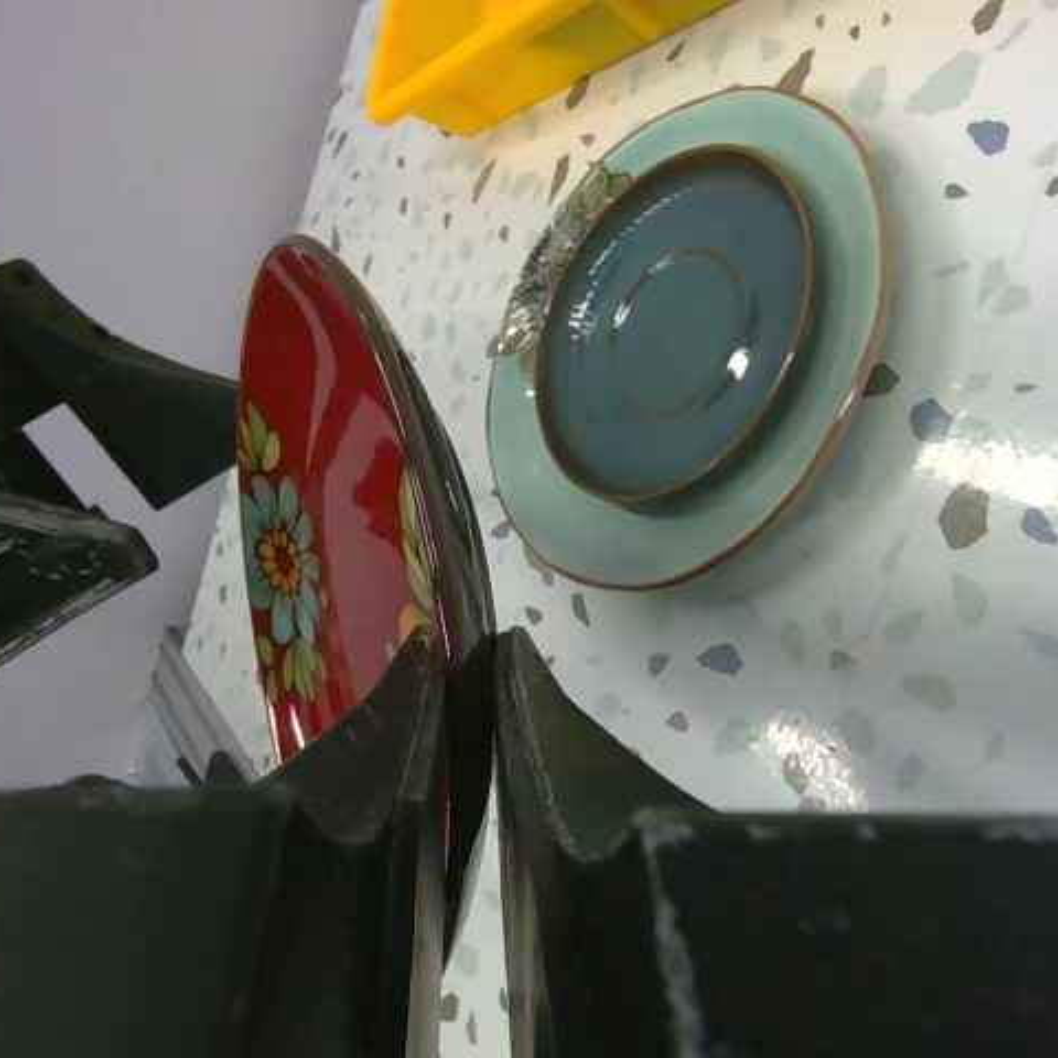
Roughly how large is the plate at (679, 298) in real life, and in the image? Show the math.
Actual span ~ 13.8 cm
Opposite edges: (590, 492), (759, 155)
Span in the image = sqrt((759 - 590)**2 + (492 - 155)**2) = 377 px
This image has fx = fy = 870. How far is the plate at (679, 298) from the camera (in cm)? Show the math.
Distance from the camera = focal length * actual span / span in the image = 870 * 13.8 / 377 = 31.8 cm
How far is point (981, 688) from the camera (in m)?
0.244
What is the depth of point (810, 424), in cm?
27.7
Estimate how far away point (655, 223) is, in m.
0.355
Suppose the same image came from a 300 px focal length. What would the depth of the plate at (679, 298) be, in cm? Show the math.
Distance from the camera = focal length * actual span / span in the image = 300 * 13.8 / 377 = 11.0 cm
